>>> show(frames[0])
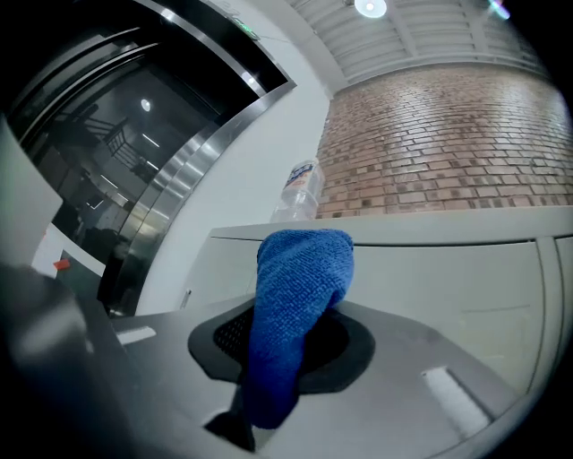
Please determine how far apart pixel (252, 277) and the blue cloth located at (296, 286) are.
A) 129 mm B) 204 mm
A)
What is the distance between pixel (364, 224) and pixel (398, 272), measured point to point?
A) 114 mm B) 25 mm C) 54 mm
C)
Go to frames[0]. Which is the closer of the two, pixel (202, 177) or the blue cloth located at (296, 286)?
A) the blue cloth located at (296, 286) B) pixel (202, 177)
A)
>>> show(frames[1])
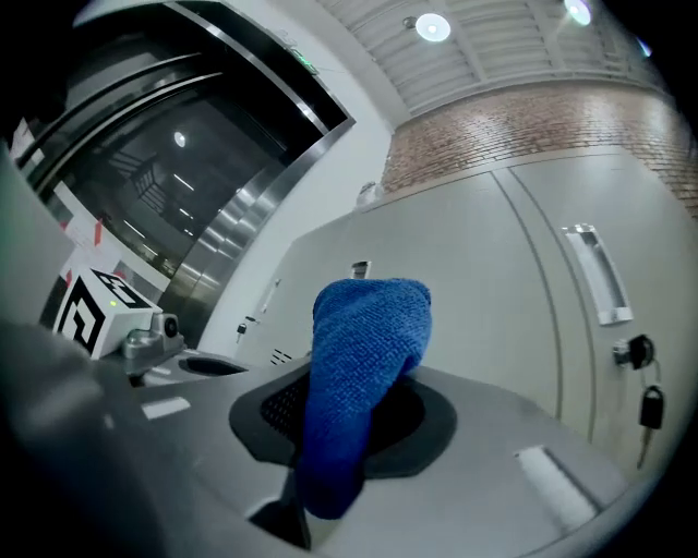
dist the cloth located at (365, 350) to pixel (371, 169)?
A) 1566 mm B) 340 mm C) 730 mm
A)
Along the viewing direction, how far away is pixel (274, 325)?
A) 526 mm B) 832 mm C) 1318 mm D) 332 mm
D)
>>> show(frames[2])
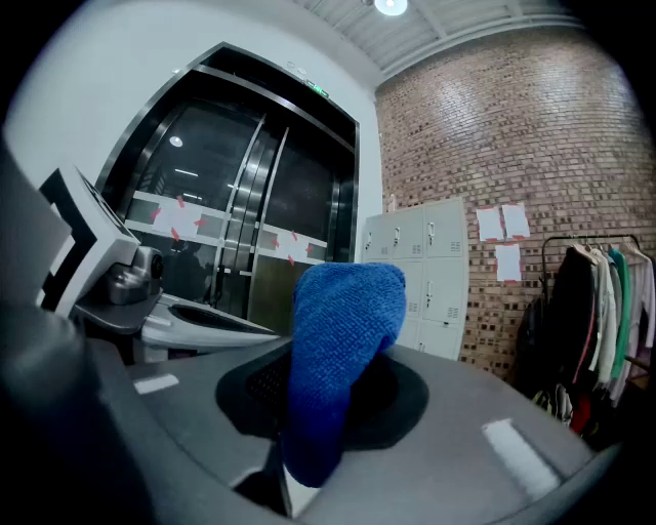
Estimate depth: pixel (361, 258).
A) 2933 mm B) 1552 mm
B)
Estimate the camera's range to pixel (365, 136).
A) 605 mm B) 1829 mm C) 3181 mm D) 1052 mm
B)
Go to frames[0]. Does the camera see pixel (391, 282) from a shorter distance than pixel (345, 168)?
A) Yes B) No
A)
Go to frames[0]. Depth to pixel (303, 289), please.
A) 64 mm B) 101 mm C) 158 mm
A)
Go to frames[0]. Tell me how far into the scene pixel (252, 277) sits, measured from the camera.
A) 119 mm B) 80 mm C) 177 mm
C)
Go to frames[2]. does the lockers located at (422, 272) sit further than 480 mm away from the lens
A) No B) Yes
B)
